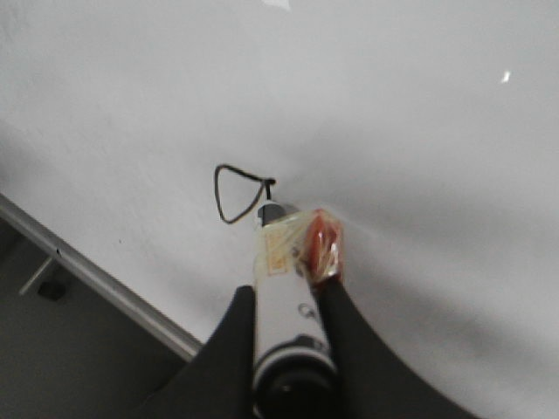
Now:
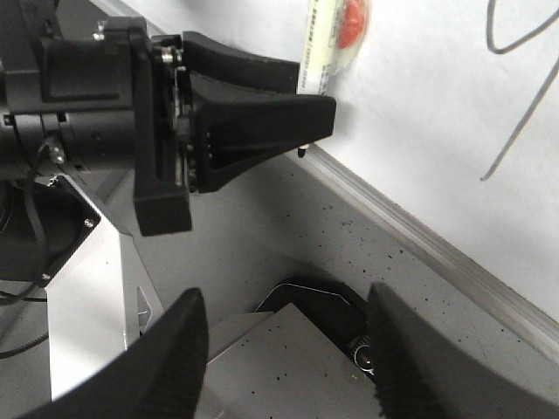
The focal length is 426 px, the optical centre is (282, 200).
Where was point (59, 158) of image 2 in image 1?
moved
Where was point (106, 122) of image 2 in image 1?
moved
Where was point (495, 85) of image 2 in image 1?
[232, 246]
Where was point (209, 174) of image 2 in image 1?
moved
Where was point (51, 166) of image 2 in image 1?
moved
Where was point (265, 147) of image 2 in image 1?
moved
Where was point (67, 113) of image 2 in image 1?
moved
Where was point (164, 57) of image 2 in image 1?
out of view
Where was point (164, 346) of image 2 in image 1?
on the gripper
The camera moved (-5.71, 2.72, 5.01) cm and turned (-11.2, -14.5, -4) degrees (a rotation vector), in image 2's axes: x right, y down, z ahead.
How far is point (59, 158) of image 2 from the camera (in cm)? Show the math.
Match in image 1: it moved, so can't triangulate
Depth ≈ 18.3 cm
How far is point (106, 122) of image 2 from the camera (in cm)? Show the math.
Match in image 1: it moved, so can't triangulate
Depth ≈ 18.2 cm
